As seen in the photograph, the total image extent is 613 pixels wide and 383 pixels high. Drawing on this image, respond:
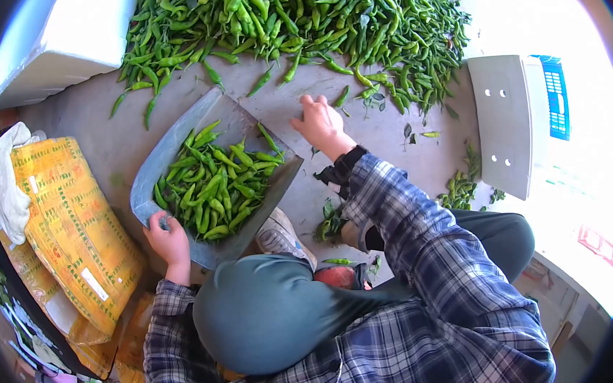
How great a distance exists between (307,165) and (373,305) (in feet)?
1.143

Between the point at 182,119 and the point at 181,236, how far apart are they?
0.749ft

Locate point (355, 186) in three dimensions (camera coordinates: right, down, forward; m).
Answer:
(0.074, -0.007, 0.332)

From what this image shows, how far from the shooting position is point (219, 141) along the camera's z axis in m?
0.456

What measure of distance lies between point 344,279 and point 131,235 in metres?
0.619

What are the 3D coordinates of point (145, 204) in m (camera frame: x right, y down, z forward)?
(-0.366, 0.027, 0.404)

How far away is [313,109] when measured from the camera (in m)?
0.386

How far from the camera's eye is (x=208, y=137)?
433 mm

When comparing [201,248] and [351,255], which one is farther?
[351,255]

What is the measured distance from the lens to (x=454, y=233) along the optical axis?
0.224m

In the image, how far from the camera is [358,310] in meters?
0.283

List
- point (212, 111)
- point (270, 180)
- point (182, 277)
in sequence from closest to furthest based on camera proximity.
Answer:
point (182, 277) < point (212, 111) < point (270, 180)

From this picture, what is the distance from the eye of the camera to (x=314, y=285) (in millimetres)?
241

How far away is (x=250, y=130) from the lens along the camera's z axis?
0.471 meters

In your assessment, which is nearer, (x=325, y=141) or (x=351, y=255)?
(x=325, y=141)

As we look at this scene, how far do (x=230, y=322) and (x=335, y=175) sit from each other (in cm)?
29.4

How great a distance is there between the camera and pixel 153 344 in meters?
0.220

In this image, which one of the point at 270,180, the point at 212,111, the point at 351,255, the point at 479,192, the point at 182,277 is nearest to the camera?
the point at 182,277

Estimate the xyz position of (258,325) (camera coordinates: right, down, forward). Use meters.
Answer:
(-0.036, 0.102, 0.143)

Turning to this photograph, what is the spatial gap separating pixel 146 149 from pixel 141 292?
43.7 centimetres

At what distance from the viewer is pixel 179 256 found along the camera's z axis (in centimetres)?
34.2

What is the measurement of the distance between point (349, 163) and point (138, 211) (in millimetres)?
426

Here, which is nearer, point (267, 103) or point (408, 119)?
point (267, 103)
